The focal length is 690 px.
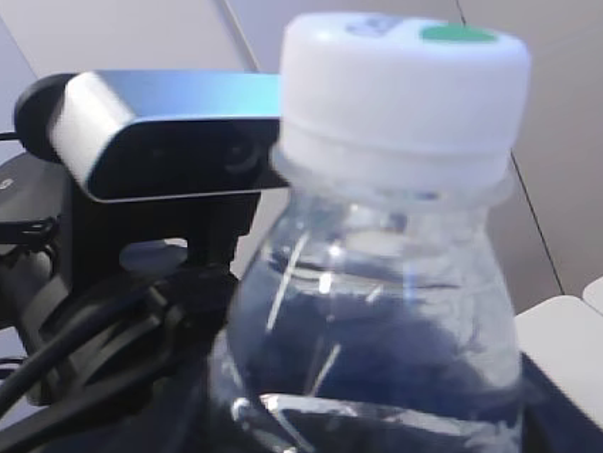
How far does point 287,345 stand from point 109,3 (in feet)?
4.073

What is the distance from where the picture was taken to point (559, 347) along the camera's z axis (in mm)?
807

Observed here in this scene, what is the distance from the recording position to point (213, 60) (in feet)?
4.170

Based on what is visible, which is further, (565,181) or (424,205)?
(565,181)

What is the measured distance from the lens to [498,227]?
145.2cm

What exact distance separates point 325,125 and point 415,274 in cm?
2.2

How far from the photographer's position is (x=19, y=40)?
124.0 centimetres

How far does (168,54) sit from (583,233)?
0.910 meters

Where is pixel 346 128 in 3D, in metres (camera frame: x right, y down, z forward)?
(0.006, -0.012, 0.085)

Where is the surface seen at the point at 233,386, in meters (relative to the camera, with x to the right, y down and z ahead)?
(-0.009, 0.021, 0.094)

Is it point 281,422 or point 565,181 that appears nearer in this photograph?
point 281,422

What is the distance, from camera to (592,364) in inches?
29.71

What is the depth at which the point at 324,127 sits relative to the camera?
86 millimetres

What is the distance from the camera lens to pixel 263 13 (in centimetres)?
126.9

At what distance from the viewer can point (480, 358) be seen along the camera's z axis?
9.0 centimetres
